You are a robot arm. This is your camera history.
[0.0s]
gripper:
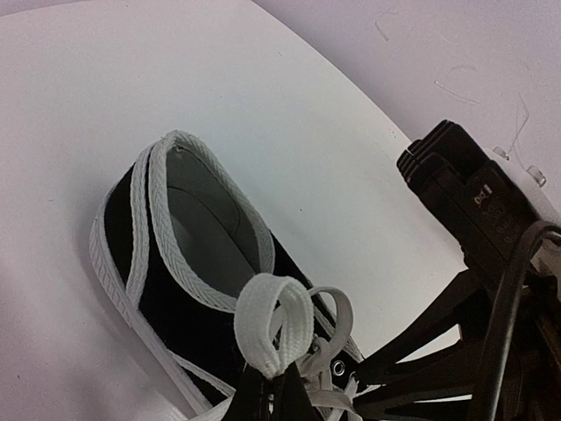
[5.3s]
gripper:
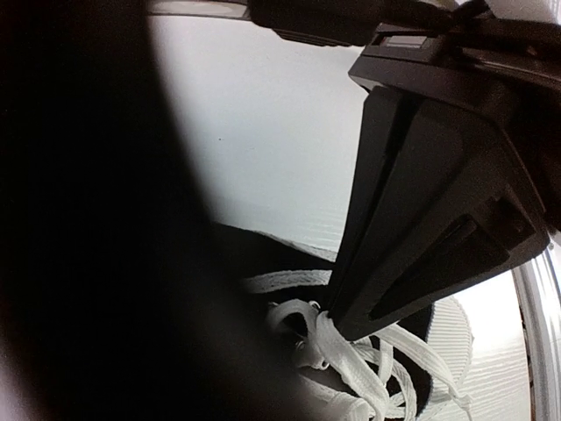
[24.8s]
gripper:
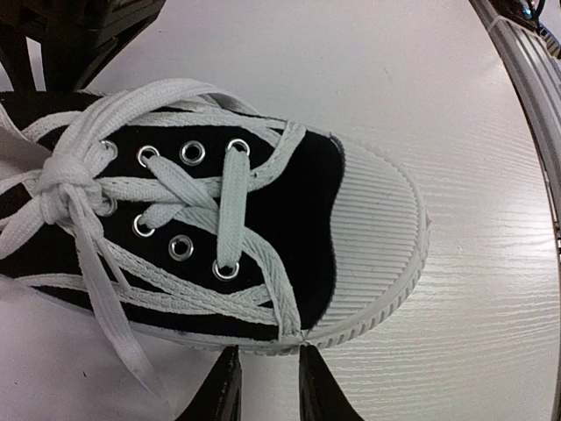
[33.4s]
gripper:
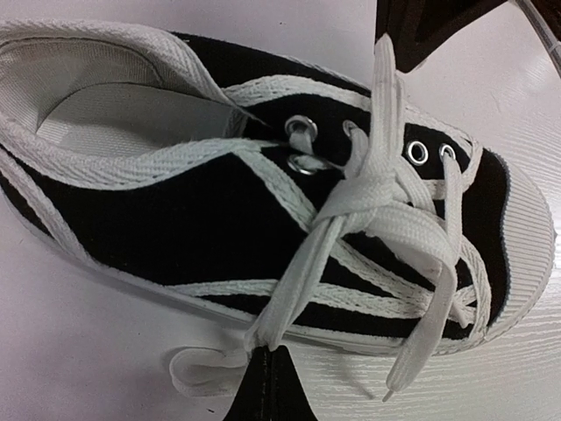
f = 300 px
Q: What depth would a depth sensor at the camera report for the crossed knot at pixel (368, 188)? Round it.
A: 0.07 m.
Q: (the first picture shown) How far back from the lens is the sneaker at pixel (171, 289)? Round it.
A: 0.11 m.
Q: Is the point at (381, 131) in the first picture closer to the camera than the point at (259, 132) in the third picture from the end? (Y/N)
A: N.
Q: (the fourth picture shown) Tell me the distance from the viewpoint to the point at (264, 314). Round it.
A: 0.08 m.
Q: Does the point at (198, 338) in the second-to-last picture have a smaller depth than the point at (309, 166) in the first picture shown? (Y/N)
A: Y.
